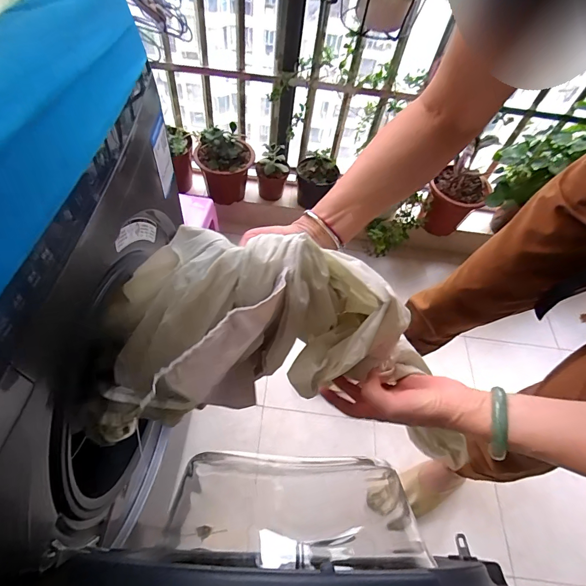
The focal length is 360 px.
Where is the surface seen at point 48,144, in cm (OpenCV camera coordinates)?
(-17.3, -10.4, 24.2)

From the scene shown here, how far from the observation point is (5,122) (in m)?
0.216

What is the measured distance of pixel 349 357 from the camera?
380 mm

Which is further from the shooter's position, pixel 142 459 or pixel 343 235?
pixel 142 459

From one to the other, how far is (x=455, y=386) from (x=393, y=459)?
23.56 inches

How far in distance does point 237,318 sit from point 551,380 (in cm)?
46.7

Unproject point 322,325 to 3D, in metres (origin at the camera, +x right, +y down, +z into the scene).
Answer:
(0.031, 0.037, 0.403)

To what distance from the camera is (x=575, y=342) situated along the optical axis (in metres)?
1.142

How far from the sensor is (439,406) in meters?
0.360

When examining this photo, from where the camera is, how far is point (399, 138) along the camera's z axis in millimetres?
404

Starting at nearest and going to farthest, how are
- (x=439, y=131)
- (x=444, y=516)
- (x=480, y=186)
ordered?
(x=439, y=131), (x=444, y=516), (x=480, y=186)

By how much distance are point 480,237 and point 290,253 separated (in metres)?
1.143

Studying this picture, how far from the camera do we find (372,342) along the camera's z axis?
1.199ft

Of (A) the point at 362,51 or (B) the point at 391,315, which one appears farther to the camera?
(A) the point at 362,51

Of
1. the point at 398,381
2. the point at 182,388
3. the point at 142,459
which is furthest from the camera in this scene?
the point at 142,459

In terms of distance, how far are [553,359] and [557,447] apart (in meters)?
1.023

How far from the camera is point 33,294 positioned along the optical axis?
0.239 m

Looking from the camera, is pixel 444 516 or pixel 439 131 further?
pixel 444 516

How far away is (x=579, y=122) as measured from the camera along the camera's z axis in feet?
3.549

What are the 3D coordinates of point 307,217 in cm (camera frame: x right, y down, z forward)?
(1.6, -9.0, 42.9)

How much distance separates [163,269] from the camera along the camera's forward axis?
370 millimetres

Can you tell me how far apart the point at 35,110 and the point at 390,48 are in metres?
1.002

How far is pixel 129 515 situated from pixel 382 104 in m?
1.156
